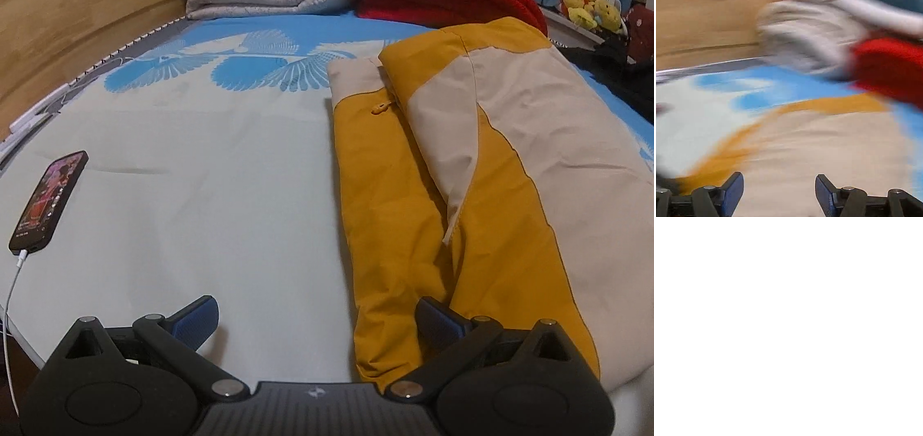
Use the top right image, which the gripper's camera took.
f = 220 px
Estimate how far from the lens pixel (767, 96) is. (in cm) Roughly is fine. Just the number.
76
i need the depth for the jacket at (910, 75)
(in cm) Roughly is fine. Just the number.
76
Tell me how far into the scene pixel (658, 68) sits, measured from the camera. (in cm) Roughly is fine. Just the number.
90
camera to pixel (722, 6) longer than camera to pixel (662, 84)?
Yes.
How far is pixel (752, 14) from me, looking through this camera (cm)? Roughly is fine. Just the number.
122
Checking: how far is pixel (818, 54) from my camera right now (cm)? Roughly is fine. Just the number.
101
